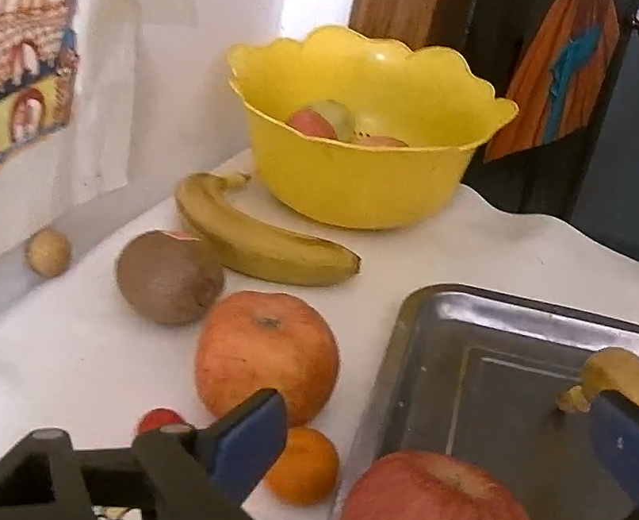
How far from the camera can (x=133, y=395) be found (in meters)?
0.27

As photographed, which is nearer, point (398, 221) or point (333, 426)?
point (333, 426)

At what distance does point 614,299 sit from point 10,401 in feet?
1.35

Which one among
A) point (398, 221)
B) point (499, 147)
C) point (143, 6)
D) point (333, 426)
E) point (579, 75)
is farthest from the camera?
point (579, 75)

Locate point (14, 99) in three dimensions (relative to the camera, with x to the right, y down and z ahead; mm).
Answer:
(-164, -81, 272)

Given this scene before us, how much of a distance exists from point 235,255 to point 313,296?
5.5cm

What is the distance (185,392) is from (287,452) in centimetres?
7.4

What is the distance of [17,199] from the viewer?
0.30m

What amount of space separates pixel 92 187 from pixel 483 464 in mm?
288

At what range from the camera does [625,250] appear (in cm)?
183.9

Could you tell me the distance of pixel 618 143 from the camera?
1.66 metres

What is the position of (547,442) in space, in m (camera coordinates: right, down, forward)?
(0.114, 0.095, 0.276)

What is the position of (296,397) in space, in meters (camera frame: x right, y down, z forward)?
(-0.011, 0.058, 0.246)

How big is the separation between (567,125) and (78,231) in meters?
1.04

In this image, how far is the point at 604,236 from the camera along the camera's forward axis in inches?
72.03

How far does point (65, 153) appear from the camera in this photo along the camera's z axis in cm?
32.6

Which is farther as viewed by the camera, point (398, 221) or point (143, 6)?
point (398, 221)

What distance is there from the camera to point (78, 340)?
29.7 centimetres

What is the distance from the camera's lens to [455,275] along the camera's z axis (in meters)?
0.41

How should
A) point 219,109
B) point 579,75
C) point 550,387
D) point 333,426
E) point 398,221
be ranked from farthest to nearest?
point 579,75 → point 219,109 → point 398,221 → point 550,387 → point 333,426

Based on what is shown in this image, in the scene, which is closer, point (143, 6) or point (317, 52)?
point (143, 6)

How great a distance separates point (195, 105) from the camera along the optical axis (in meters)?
0.45

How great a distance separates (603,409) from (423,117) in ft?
1.37
